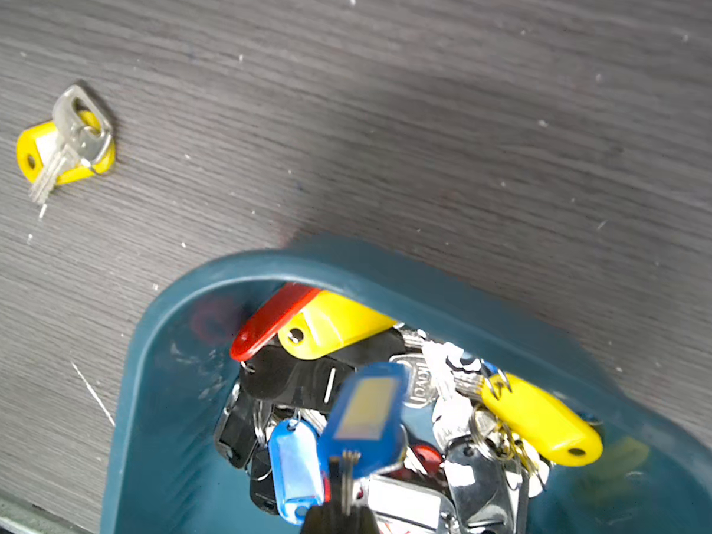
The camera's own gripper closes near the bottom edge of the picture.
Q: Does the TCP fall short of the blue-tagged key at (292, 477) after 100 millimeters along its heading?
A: no
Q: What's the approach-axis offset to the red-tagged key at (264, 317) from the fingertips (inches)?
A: roughly 2 inches
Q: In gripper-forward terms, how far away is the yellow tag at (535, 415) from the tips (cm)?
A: roughly 4 centimeters
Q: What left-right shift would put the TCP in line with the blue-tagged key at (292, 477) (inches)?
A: left 1 inch
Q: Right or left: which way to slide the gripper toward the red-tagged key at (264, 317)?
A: left
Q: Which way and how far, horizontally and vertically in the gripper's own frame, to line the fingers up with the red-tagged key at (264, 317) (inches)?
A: left 1 inch, up 1 inch
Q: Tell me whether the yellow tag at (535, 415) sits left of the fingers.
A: no
